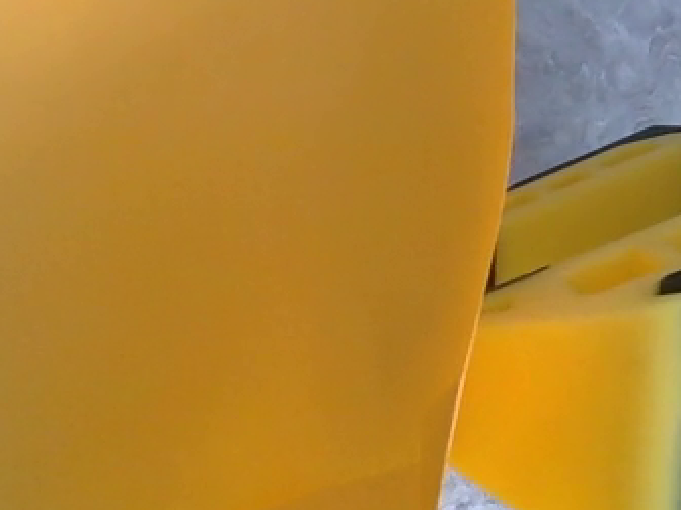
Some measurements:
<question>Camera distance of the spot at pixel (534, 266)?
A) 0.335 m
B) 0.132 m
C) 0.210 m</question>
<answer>B</answer>
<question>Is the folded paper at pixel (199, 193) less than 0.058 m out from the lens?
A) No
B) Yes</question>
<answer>A</answer>
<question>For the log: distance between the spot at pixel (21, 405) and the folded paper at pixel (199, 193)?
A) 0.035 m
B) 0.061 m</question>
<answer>A</answer>
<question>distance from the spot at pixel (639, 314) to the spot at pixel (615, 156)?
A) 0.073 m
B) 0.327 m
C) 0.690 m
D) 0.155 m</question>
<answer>A</answer>
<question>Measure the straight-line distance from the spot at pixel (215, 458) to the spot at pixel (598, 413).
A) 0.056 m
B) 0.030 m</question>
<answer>A</answer>
